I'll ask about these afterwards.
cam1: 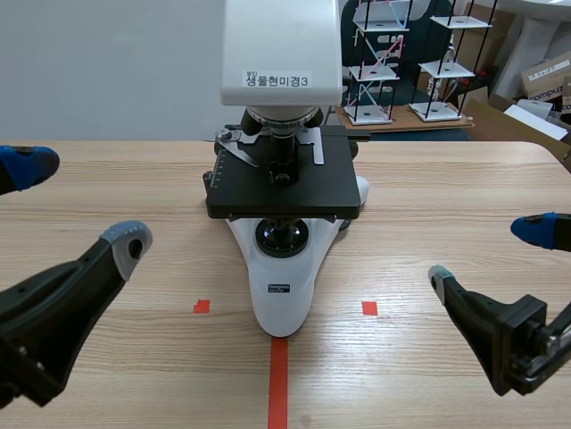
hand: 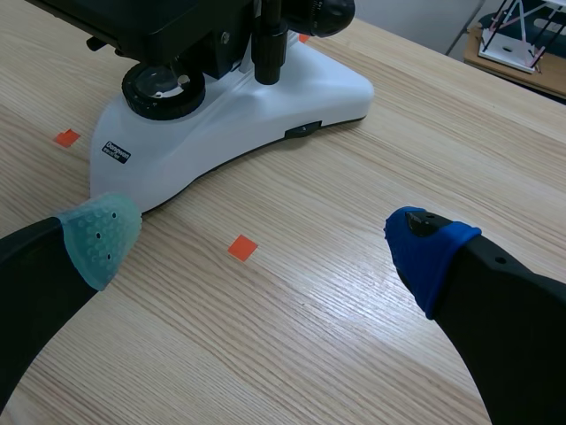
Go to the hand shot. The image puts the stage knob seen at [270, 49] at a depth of 10 inches.
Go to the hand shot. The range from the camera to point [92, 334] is 10 inches.
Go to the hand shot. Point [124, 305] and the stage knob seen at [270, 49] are 9 inches apart.
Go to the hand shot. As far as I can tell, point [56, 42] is 16 inches from the camera.
